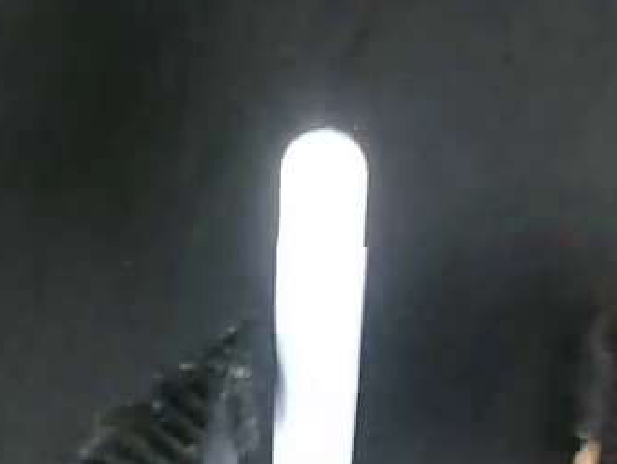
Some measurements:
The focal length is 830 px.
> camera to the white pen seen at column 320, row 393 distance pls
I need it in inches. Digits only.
4.7
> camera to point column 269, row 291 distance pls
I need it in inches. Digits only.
4.8
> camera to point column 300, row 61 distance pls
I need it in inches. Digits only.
4.3
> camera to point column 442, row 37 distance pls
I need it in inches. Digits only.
4.2
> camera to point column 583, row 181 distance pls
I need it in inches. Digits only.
4.5
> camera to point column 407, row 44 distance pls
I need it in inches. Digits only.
4.2
